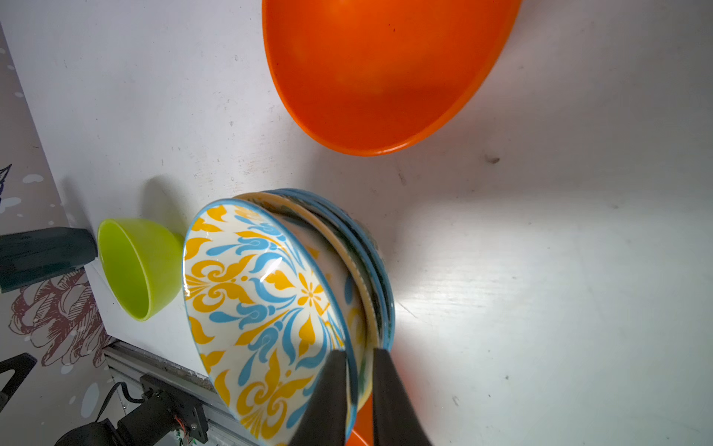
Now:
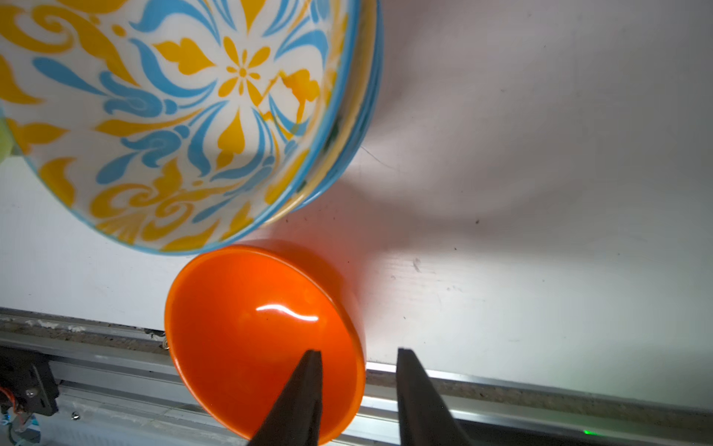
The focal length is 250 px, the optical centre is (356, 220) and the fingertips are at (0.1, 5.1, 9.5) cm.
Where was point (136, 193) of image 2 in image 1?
[257, 390]
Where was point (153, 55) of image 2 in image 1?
[261, 282]
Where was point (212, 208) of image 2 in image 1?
[298, 412]
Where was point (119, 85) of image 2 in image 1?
[245, 307]
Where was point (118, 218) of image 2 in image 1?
[250, 415]
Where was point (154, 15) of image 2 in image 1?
[260, 263]
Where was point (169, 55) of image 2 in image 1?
[269, 280]
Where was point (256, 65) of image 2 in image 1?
[318, 292]
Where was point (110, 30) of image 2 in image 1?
[240, 280]
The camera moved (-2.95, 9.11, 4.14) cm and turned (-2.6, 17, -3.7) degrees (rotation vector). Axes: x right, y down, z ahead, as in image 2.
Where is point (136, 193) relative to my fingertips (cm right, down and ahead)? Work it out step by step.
Same point in image 1: (257, 390)
Lens distortion: small, but non-square pixels can throw off triangulation
Depth ≈ 8.6 cm
Right of the camera = (x − centre x) × depth / focal length = (136 − 356) × 8.6 / 250 = -7.6 cm
Down from the camera = (y − centre y) × depth / focal length = (193 − 220) × 8.6 / 250 = -0.9 cm
Offset = (right, down, depth) − fingertips = (-7.6, -0.9, 8.6) − (0.1, 5.1, 9.5) = (-7.7, -6.0, -0.9) cm
Is that point where the fingertips would close? no
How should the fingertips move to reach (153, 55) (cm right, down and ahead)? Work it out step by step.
Same point in image 1: (261, 282)
Lens distortion: small
Without the rotation = (261, 282) rotated by (2.6, -17, 3.7) degrees = (159, 270)
Disparity in y = 270 − 55 = 215 px
Pixels from centre = 270 − 220 = 50 px
Depth = (focal length × move down − pixels from centre × move ahead) / disparity = (250 × 9.11 − 50 × 4.14) / 215 = (2277.5 − 207) / 215 = 2070.5 / 215 = 9.6 cm
Right of the camera ≈ -7.8 cm
Down from the camera ≈ -5.9 cm
Offset = (right, down, depth) − fingertips = (-7.8, -5.9, 9.6) − (0.1, 5.1, 9.5) = (-7.9, -11.0, 0.1) cm
Is that point where the fingertips would close? no
